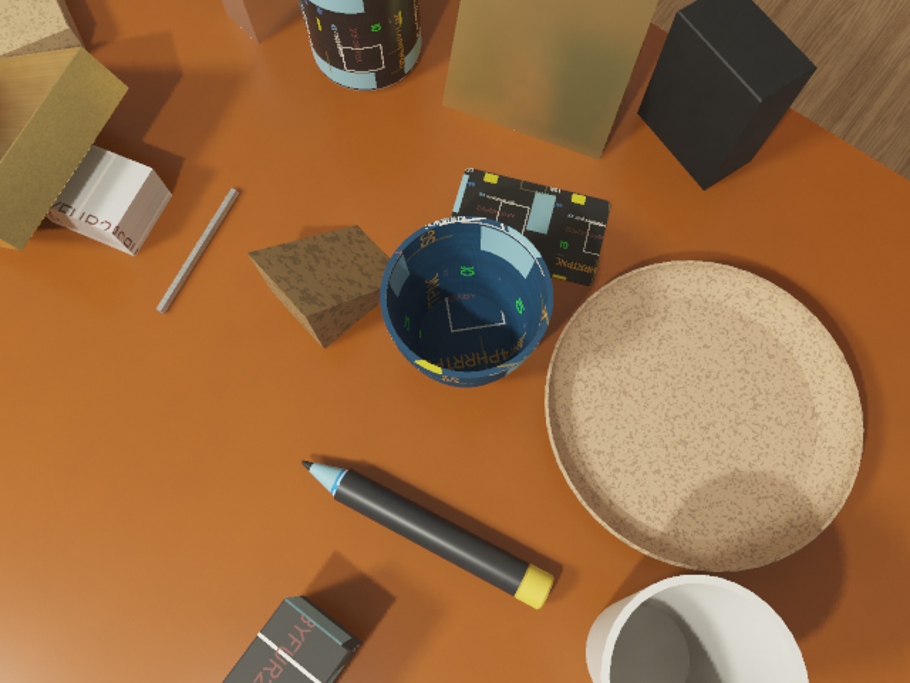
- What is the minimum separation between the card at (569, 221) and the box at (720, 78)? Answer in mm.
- 49 mm
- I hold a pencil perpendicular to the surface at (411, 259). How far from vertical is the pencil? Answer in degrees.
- 83°
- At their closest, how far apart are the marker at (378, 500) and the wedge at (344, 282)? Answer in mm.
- 61 mm
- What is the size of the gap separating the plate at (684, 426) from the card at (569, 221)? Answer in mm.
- 16 mm
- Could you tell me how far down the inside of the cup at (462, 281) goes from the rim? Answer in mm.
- 61 mm
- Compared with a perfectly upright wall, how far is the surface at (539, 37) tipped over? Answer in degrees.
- 27°
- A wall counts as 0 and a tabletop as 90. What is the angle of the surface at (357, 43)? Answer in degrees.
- 0°
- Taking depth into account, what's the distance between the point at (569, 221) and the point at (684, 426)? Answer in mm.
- 129 mm
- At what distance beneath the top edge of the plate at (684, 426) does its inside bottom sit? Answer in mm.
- 15 mm
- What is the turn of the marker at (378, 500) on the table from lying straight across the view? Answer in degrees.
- 27°
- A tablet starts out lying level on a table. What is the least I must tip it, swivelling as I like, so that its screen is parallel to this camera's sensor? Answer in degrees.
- 18°
